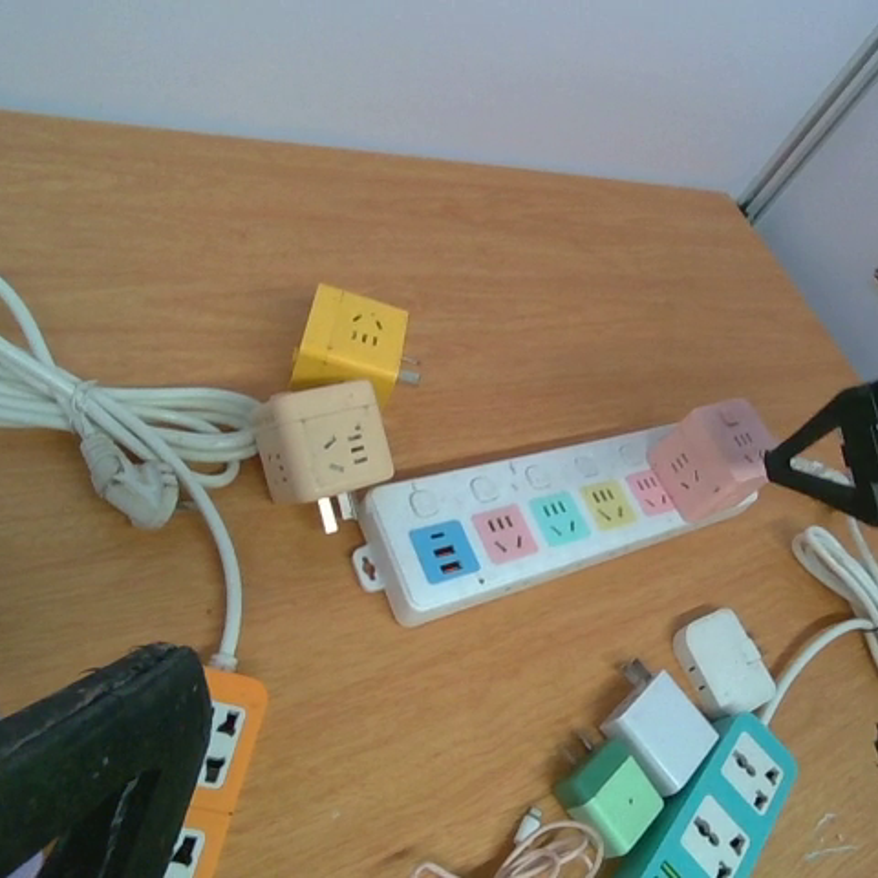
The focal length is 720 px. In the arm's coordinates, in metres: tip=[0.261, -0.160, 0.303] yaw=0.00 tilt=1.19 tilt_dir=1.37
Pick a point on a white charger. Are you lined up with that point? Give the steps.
White charger: pixel (663, 732)
Going straight down, the gripper lands: below the image
Offset right in the image: about 0.202 m
Offset up in the image: about 0.094 m
Image right, in the arm's axes = (cos(yaw), sin(yaw)) = (cos(0.00), sin(0.00)) = (1.000, 0.000)
Image up, in the arm's axes = (-sin(yaw), cos(yaw)) = (0.000, 1.000)
Move = offset right * image right + offset up * image up = 0.202 * (1.000, 0.000) + 0.094 * (0.000, 1.000) = (0.202, 0.094) m
New position = tip + move = (0.261, -0.160) + (0.202, 0.094) = (0.463, -0.066) m
Distance to move = sqrt(0.202^2 + 0.094^2) = 0.223 m
Lined up (within 0.02 m)? 0.223 >= 0.02, so no
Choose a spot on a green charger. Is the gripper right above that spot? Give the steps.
Green charger: pixel (610, 798)
Going straight down, the gripper lands: below the image
Offset right in the image: about 0.167 m
Offset up in the image: about 0.056 m
Image right, in the arm's axes = (cos(yaw), sin(yaw)) = (cos(0.00), sin(0.00)) = (1.000, 0.000)
Image up, in the arm's axes = (-sin(yaw), cos(yaw)) = (0.000, 1.000)
Move = offset right * image right + offset up * image up = 0.167 * (1.000, 0.000) + 0.056 * (0.000, 1.000) = (0.167, 0.056) m
New position = tip + move = (0.261, -0.160) + (0.167, 0.056) = (0.428, -0.104) m
Distance to move = sqrt(0.167^2 + 0.056^2) = 0.176 m
Lined up (within 0.02 m)? 0.176 >= 0.02, so no
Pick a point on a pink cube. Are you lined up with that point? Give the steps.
Pink cube: pixel (710, 460)
Going straight down, the gripper lands: below the image
Offset right in the image: about 0.220 m
Offset up in the image: about 0.254 m
Image right, in the arm's axes = (cos(yaw), sin(yaw)) = (cos(0.00), sin(0.00)) = (1.000, 0.000)
Image up, in the arm's axes = (-sin(yaw), cos(yaw)) = (0.000, 1.000)
Move = offset right * image right + offset up * image up = 0.220 * (1.000, 0.000) + 0.254 * (0.000, 1.000) = (0.220, 0.254) m
New position = tip + move = (0.261, -0.160) + (0.220, 0.254) = (0.481, 0.094) m
Distance to move = sqrt(0.220^2 + 0.254^2) = 0.336 m
Lined up (within 0.02 m)? 0.336 >= 0.02, so no
